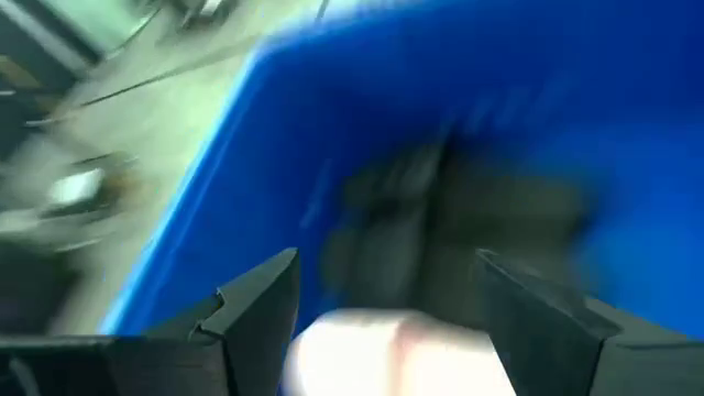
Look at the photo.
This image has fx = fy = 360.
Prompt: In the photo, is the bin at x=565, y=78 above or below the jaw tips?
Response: The bin at x=565, y=78 appears above the jaw tips in the photo.

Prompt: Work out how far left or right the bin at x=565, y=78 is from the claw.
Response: My estimate is 19.2 centimeters right.

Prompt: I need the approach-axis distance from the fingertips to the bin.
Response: The bin is 26.4 centimeters ahead.

